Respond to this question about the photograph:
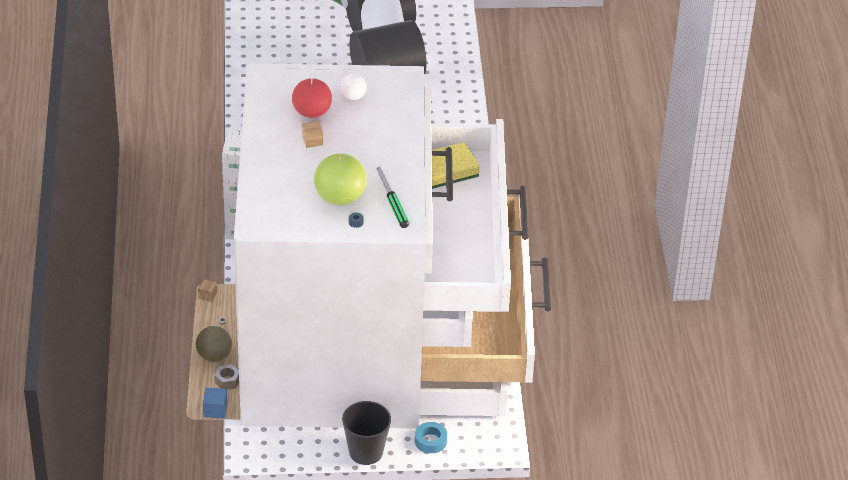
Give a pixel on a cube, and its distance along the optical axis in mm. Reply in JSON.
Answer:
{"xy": [207, 290], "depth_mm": 4202}

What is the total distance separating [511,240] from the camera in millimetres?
4212

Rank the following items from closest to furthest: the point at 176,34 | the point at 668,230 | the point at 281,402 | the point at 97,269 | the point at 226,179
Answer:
the point at 281,402
the point at 226,179
the point at 97,269
the point at 668,230
the point at 176,34

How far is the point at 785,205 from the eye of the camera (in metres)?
5.780

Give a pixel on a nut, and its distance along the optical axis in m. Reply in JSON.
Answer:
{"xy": [227, 372], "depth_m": 4.082}

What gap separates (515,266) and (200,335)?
0.559 metres

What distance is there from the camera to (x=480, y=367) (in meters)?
3.942

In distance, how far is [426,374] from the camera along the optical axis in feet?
12.967

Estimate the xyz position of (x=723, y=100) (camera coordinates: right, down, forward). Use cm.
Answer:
(64.4, -30.0, 511.0)

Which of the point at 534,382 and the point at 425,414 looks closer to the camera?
the point at 425,414

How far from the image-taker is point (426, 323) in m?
3.869

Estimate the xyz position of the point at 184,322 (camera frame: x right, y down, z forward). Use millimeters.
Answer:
(-548, 189, 5437)

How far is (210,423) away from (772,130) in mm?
1691

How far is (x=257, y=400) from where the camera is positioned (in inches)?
156.07

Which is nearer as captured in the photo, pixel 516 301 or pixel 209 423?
pixel 516 301

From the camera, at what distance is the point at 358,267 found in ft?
12.311

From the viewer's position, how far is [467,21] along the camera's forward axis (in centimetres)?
482.0

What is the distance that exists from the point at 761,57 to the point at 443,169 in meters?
2.327

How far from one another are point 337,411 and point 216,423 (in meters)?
1.275
